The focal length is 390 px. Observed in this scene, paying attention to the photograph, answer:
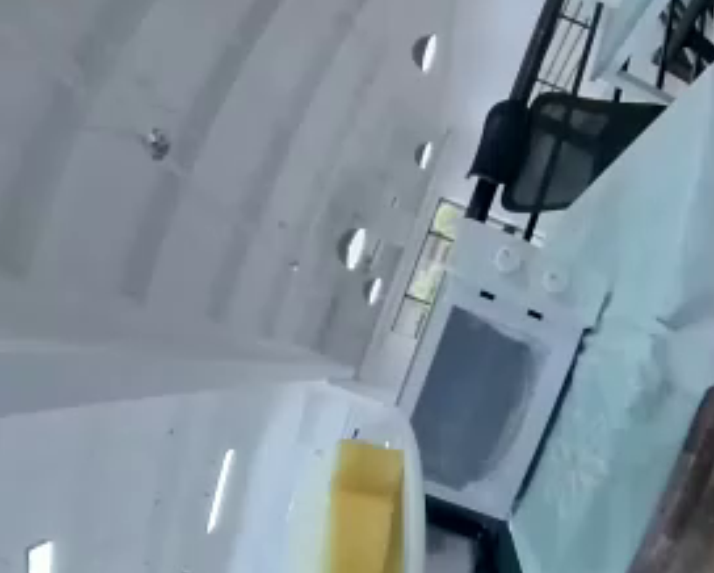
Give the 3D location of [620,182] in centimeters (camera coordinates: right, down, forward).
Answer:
(49.0, -22.6, 68.8)

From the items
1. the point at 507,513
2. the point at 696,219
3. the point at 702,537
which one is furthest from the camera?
the point at 702,537

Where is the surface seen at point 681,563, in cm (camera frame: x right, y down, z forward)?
(100.6, 79.2, 77.5)

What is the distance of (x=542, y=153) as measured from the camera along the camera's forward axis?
1.27 metres

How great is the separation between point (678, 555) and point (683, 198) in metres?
1.16

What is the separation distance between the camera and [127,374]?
1675 mm

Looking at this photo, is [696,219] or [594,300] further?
[594,300]

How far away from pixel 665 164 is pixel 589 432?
16.90 inches

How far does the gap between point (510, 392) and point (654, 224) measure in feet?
1.16

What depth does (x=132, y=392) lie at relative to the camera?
1.71 metres

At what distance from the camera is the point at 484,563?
427mm

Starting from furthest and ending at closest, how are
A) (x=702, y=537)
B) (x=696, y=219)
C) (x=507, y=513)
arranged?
(x=702, y=537)
(x=507, y=513)
(x=696, y=219)

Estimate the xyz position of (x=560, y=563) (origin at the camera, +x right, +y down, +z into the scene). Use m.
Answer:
(0.243, 0.320, 0.356)

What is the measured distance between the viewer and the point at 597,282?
0.54 meters

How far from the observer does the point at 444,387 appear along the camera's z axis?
0.65m

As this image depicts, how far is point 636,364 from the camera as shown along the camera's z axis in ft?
1.30

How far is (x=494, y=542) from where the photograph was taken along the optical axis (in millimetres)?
464

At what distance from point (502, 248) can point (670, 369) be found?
11.06 inches

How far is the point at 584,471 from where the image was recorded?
401 millimetres

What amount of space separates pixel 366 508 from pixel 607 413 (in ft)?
1.47

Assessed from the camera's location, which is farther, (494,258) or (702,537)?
(702,537)

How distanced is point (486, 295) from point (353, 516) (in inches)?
21.51
